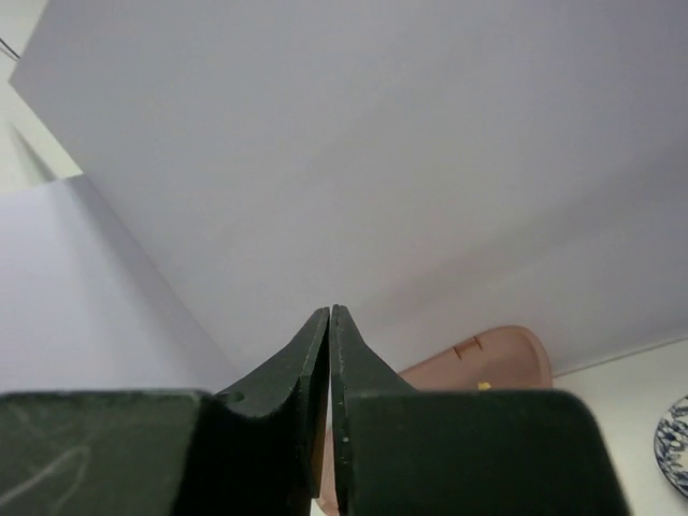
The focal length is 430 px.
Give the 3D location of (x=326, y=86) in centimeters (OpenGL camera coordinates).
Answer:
(-3.6, 31.6, -76.7)

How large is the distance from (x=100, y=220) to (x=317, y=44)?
0.70 meters

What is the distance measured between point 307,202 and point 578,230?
0.50 meters

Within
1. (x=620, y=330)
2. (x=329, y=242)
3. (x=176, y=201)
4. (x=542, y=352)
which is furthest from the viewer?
(x=176, y=201)

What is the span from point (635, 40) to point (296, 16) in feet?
1.73

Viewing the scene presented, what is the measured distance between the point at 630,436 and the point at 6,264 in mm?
1141

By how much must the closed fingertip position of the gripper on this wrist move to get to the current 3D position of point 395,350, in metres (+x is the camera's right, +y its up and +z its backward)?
(0.113, -0.178, -0.786)

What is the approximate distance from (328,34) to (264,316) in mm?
636

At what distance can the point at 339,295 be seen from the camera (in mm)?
935

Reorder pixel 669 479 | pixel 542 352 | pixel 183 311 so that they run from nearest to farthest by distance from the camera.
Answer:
pixel 669 479 → pixel 542 352 → pixel 183 311

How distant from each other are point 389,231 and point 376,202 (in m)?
0.06

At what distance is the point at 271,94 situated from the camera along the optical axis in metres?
0.81

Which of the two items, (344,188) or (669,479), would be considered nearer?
(669,479)

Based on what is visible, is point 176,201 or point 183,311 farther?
point 183,311

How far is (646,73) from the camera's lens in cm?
59.0

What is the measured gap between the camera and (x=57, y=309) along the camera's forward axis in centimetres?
88.7

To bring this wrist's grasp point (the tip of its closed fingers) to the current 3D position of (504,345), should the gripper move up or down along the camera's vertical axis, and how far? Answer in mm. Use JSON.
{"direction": "down", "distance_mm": 127}

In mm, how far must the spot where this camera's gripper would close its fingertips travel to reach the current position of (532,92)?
645

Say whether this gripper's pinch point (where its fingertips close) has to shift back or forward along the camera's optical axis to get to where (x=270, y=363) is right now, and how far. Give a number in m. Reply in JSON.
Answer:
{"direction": "back", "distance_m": 0.057}

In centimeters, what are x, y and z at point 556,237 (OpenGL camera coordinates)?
(35.8, 4.1, -72.0)

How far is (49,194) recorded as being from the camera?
38.63 inches

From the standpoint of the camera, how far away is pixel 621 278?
70.5 centimetres

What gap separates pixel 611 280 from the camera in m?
0.71

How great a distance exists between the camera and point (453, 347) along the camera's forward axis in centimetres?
77.8

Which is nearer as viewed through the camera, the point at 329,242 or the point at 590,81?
the point at 590,81

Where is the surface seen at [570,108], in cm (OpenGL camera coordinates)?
(34.1, 23.3, -64.0)

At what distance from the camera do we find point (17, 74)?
104.6cm
